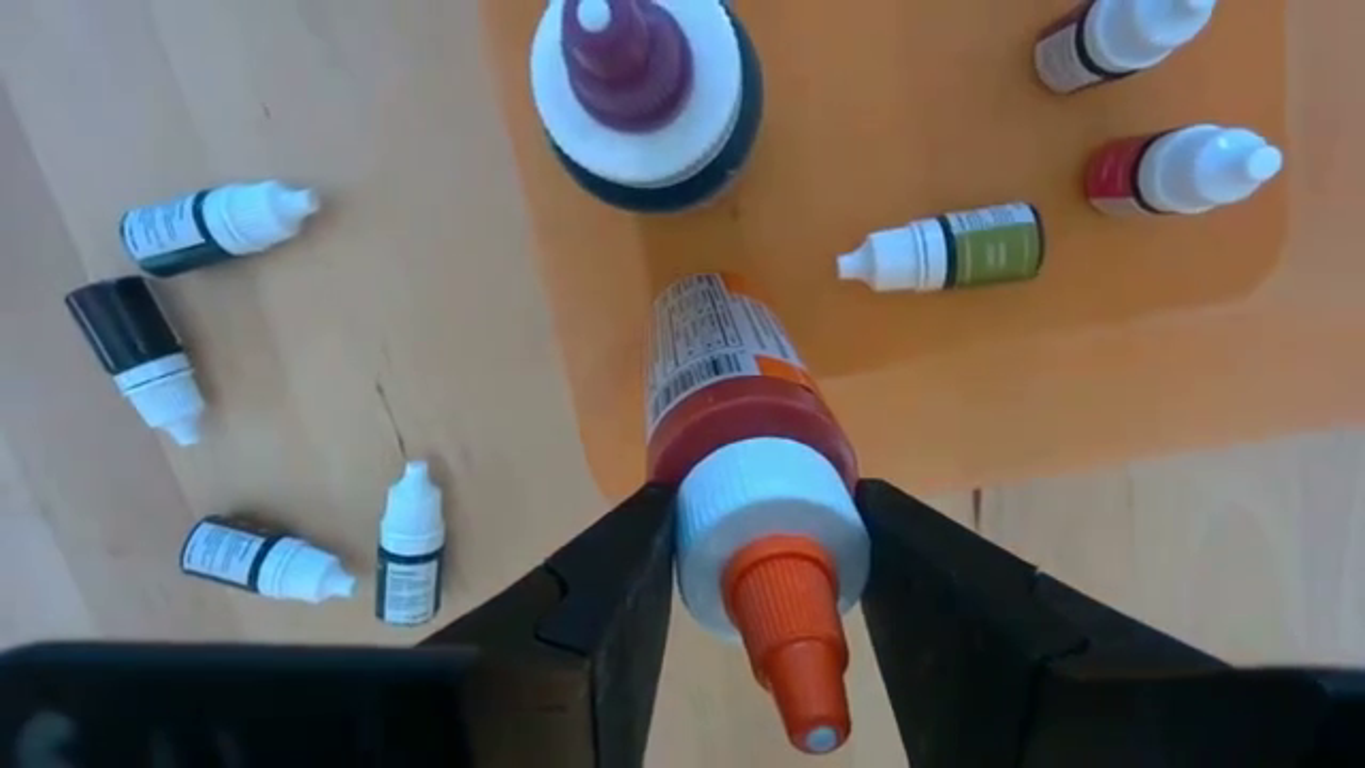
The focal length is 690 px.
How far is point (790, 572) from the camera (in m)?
0.09
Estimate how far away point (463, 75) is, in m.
0.18
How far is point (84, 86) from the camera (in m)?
0.18
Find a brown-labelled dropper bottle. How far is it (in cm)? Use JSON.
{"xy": [116, 310], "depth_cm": 18.4}
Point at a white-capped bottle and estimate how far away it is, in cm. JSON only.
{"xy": [414, 523], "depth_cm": 19.5}
